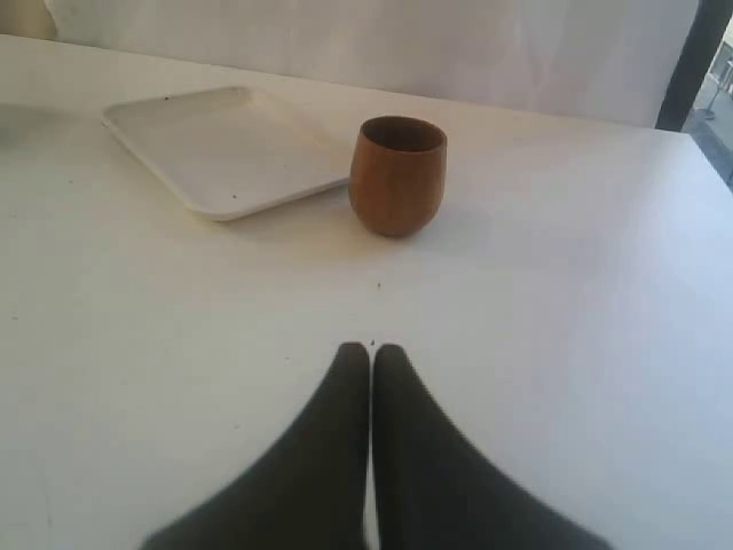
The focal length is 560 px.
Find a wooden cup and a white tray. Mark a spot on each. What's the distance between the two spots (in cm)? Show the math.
Wooden cup: pixel (397, 166), depth: about 39.7 cm
White tray: pixel (237, 154), depth: about 53.5 cm
Offset across the image: about 14.7 cm
Depth offset = 53.5 - 39.7 = 13.8 cm
Straight-line distance = sqrt(offset across the image^2 + depth offset^2) = sqrt(14.7^2 + 13.8^2) = 20.2 cm
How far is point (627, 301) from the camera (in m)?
0.406
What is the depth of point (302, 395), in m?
0.310
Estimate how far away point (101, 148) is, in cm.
52.3
